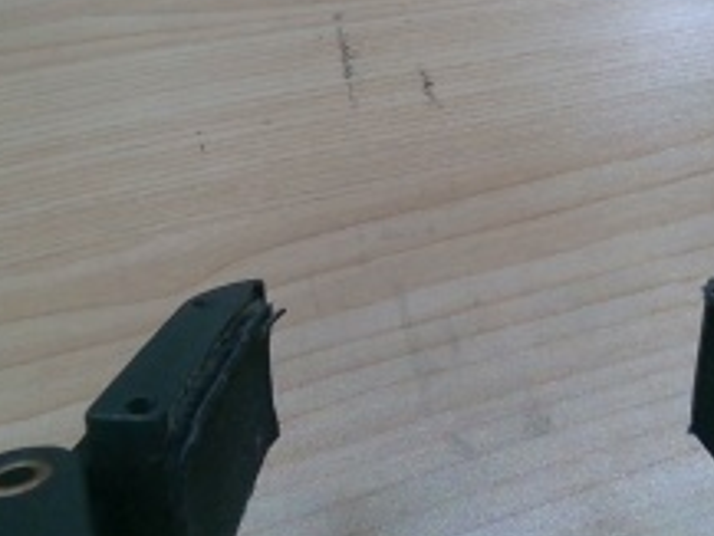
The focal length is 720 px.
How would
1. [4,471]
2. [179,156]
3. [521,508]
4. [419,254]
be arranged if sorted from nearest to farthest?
[4,471]
[521,508]
[419,254]
[179,156]

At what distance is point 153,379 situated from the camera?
0.251 feet

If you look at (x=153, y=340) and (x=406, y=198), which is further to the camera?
(x=406, y=198)

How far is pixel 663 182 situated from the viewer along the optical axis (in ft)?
0.555

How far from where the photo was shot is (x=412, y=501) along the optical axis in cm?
13.5

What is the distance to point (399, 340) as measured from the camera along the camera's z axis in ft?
0.508

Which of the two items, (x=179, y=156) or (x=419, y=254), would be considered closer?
(x=419, y=254)

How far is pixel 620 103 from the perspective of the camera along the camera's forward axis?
0.606ft

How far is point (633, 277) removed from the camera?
15.5cm

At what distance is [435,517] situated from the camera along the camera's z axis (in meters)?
0.133

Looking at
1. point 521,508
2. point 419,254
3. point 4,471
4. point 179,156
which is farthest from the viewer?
point 179,156

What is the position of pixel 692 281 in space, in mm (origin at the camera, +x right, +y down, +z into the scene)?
(74, 3, 153)

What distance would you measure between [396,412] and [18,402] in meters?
0.083

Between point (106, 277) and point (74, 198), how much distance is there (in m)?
0.029

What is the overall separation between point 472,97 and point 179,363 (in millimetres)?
137

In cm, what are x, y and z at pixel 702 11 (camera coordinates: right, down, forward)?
(10.0, -7.4, 20.0)

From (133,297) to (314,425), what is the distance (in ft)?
0.183

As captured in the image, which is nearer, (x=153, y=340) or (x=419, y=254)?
(x=153, y=340)

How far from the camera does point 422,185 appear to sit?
178 mm

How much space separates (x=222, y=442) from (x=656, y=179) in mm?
131

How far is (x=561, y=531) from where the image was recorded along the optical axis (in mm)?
128

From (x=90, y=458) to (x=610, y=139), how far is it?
0.492 ft

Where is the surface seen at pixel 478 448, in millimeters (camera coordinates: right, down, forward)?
(24, 36, 139)
